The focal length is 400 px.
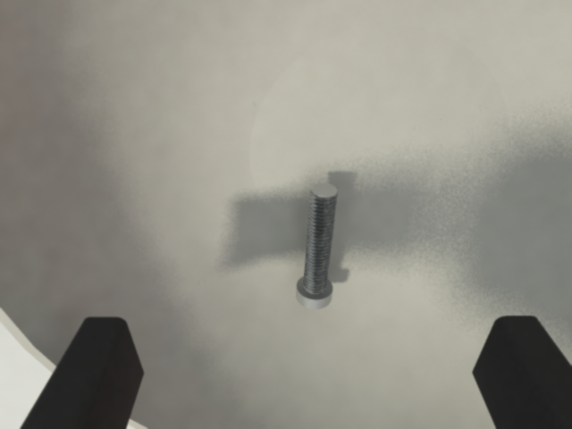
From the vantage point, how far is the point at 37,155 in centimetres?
9.0

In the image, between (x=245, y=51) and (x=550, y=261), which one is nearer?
(x=245, y=51)

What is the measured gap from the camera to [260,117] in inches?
4.51

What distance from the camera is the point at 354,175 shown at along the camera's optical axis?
0.405 feet

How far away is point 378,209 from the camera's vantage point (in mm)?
130

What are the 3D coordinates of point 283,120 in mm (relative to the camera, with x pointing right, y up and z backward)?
(-1, 27, -115)

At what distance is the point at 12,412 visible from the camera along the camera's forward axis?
21.8 cm

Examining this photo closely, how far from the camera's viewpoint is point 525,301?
0.430 ft

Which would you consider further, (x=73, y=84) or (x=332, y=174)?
(x=332, y=174)

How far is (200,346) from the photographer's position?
134 millimetres

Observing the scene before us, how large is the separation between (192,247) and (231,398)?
0.171 feet

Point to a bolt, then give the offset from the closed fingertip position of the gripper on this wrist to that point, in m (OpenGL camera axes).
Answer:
(318,248), offset (0.004, 0.023, -0.024)

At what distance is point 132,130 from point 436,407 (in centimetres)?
13.1

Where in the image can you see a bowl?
[222,168]

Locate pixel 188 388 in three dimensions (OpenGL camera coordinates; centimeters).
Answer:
(-3.1, -5.5, -12.9)

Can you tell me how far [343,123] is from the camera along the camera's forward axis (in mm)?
114

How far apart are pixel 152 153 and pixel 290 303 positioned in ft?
0.232

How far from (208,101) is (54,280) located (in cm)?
6.1
